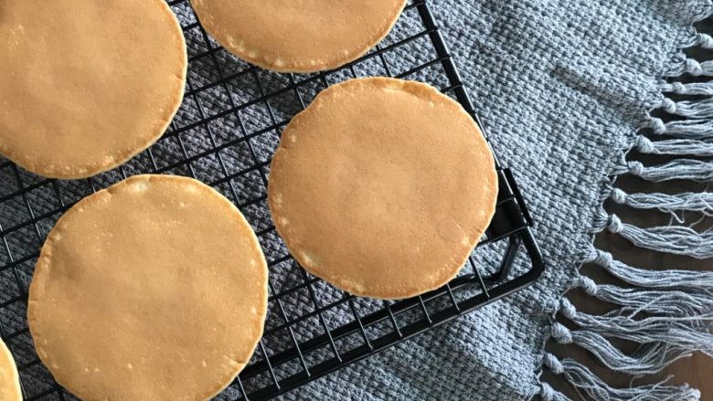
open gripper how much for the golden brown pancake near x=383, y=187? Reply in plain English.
For the golden brown pancake near x=383, y=187, the width is 103 millimetres.
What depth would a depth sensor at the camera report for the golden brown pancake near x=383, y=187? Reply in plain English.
The estimated depth of the golden brown pancake near x=383, y=187 from the camera is 530 millimetres.
